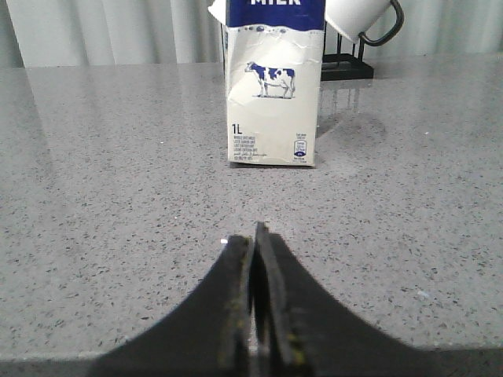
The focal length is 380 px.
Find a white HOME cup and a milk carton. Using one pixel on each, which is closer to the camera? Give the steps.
White HOME cup: pixel (351, 17), depth ≈ 52.7 cm
Milk carton: pixel (275, 35), depth ≈ 27.9 cm
Comparison: 27.9 < 52.7
Closer to the camera: milk carton
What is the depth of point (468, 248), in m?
0.23
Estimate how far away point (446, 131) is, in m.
0.39
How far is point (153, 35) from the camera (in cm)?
74.4
